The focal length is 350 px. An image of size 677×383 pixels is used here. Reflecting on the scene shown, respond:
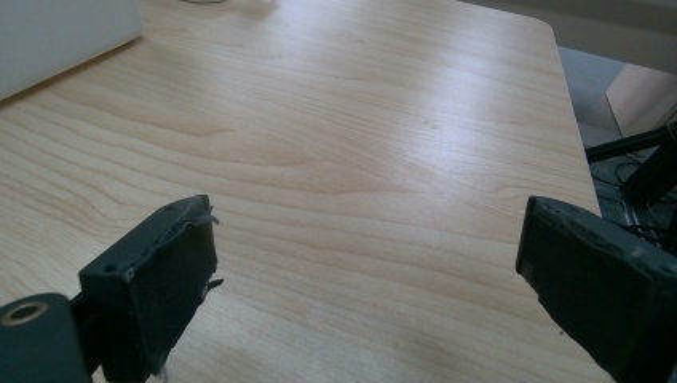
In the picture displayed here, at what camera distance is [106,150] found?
22.2 cm

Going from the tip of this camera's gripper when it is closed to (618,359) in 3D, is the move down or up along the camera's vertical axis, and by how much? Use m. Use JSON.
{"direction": "down", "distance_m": 0.026}

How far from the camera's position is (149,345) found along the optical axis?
65 millimetres

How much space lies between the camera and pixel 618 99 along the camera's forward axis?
130.5cm

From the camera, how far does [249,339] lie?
154 millimetres

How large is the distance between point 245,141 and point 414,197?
121 mm

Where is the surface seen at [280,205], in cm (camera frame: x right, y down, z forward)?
(-3.4, 0.8, 20.7)

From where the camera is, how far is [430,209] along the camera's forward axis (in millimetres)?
216

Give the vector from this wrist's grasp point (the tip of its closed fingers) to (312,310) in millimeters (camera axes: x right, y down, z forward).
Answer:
(-21, 50, 53)

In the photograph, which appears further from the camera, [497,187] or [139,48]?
[139,48]

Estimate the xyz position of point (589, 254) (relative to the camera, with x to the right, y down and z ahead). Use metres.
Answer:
(0.052, 0.013, 0.071)

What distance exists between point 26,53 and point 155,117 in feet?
0.311

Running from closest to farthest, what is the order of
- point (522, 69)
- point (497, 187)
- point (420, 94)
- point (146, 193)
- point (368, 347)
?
point (368, 347) < point (146, 193) < point (497, 187) < point (420, 94) < point (522, 69)

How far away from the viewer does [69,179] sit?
203mm

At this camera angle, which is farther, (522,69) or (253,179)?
(522,69)

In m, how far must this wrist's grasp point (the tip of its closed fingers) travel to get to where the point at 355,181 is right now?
0.115

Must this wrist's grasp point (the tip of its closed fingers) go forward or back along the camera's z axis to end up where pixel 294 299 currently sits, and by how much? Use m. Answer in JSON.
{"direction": "forward", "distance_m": 0.056}

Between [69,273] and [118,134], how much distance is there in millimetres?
106

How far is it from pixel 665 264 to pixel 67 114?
31.5 cm

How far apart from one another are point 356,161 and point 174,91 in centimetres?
15.7

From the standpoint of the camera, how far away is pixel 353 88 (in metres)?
0.299

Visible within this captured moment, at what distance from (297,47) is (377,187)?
0.627 feet

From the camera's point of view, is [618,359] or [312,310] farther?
[312,310]

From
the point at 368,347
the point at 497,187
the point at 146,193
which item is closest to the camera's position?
the point at 368,347

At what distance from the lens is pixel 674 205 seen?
1.001 m

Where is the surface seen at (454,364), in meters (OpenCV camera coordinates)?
(0.052, 0.078, 0.155)

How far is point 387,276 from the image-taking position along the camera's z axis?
18.2 centimetres
